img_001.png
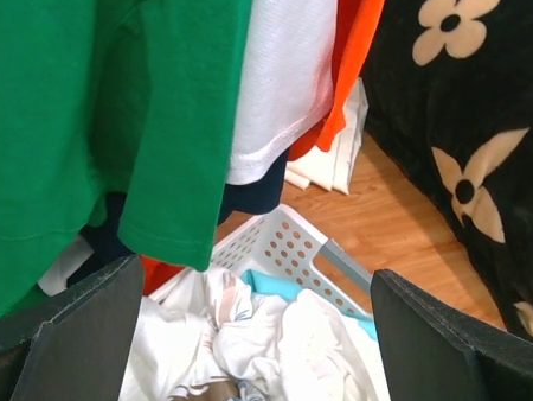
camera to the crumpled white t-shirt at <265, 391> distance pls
30.6 cm
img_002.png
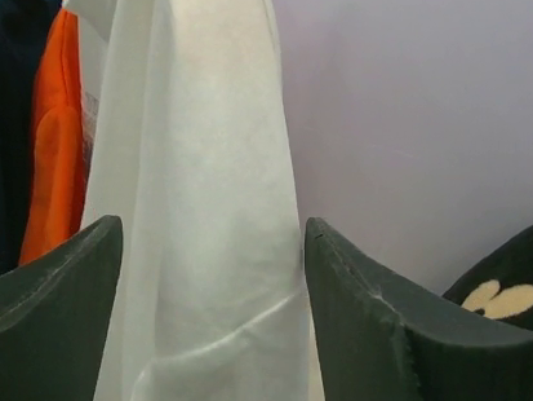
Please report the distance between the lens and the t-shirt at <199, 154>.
13.6 cm
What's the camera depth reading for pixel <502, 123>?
66.2 cm
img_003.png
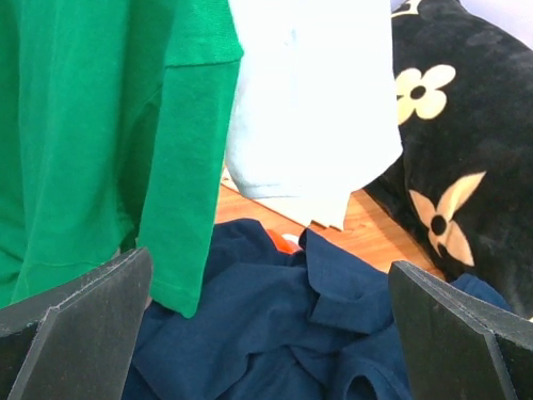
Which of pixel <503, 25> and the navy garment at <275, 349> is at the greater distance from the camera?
Pixel <503, 25>
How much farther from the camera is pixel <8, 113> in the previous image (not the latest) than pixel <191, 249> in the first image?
10.9 cm
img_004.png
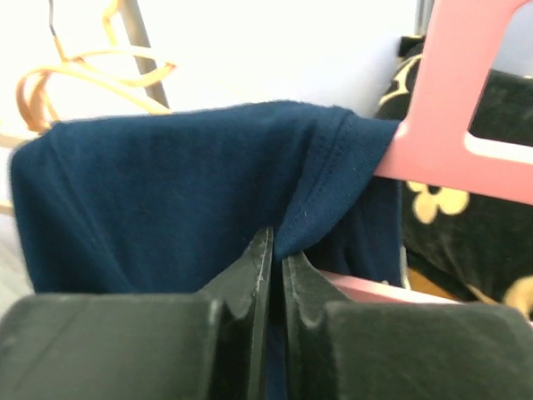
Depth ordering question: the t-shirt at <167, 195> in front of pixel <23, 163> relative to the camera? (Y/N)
Y
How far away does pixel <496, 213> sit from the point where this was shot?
43.1 cm
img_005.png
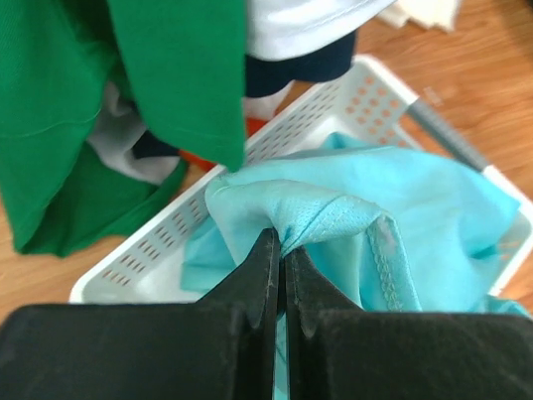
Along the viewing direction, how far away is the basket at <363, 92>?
34.2 cm
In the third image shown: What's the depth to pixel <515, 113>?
57.4 cm
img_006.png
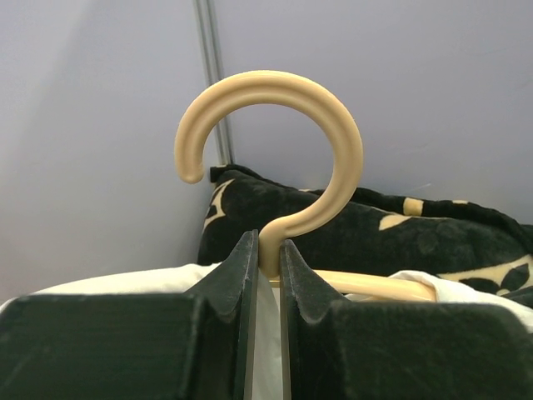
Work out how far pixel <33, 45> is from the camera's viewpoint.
45.3 cm
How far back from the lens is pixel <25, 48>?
44.6 cm
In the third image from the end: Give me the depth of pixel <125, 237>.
16.5 cm
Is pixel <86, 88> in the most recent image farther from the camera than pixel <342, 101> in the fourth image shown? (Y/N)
N
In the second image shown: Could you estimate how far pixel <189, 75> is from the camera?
13.7 cm
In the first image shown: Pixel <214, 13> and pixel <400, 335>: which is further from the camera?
Pixel <214, 13>
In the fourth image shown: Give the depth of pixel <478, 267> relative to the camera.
46.3 cm
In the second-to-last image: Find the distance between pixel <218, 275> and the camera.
30.9 cm
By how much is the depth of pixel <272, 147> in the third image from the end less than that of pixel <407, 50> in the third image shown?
59.1 cm
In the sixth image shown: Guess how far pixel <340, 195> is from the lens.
11.7 cm
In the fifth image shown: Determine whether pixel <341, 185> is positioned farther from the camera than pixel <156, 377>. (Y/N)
Y
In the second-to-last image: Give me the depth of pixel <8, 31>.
14.5 cm
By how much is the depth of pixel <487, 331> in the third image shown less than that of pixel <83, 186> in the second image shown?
27.3 cm
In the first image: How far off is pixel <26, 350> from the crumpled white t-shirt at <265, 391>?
25.6 cm
